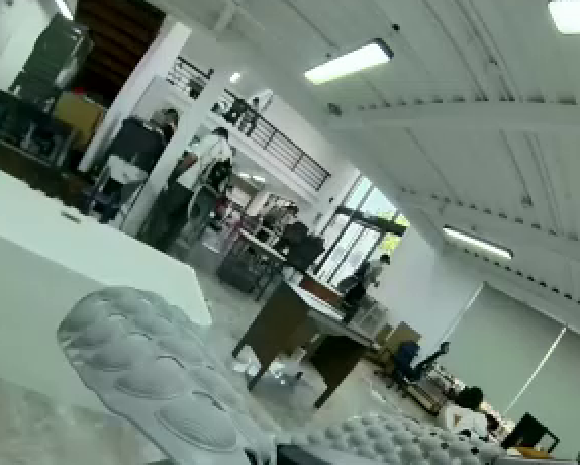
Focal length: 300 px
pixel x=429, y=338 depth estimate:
517.6cm
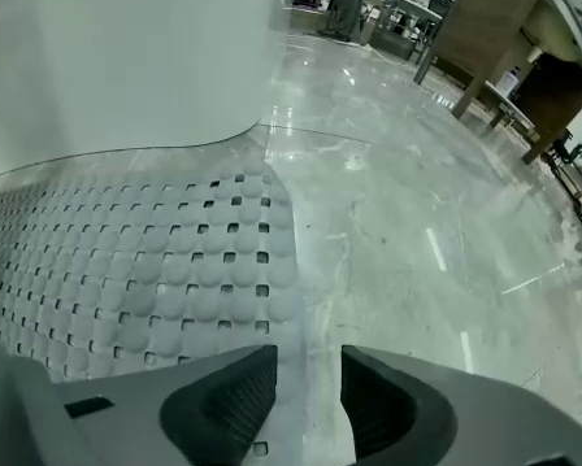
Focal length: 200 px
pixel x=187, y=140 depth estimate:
23.4cm
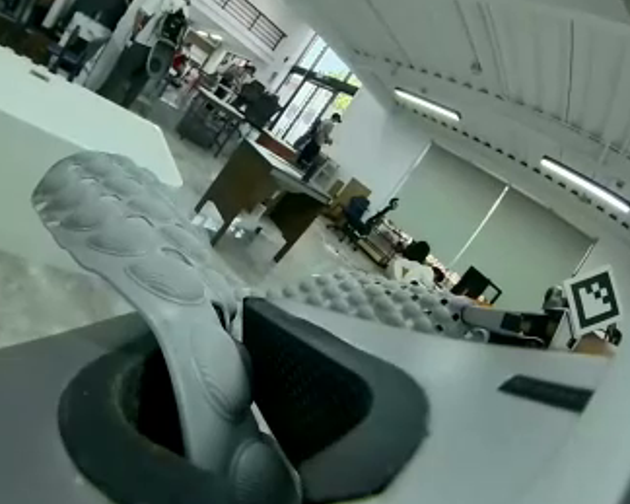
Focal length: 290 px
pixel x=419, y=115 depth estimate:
542.2cm
